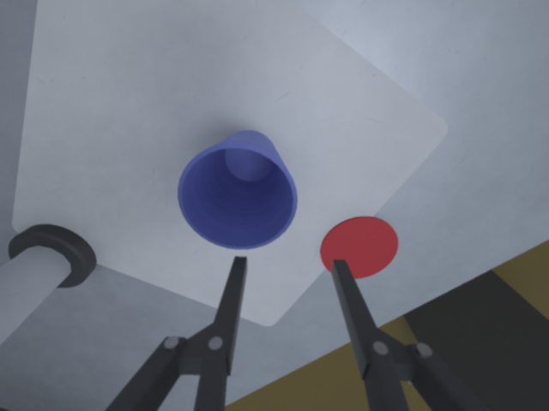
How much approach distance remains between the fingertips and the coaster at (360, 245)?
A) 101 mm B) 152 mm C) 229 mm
B) 152 mm
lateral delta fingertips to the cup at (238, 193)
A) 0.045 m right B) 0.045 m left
B) 0.045 m left
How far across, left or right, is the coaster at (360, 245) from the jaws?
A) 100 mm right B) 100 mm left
A) 100 mm right
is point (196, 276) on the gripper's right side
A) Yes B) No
B) No
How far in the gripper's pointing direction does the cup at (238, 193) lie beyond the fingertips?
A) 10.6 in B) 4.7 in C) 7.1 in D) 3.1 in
B) 4.7 in
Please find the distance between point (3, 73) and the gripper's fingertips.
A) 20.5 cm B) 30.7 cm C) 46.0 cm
B) 30.7 cm
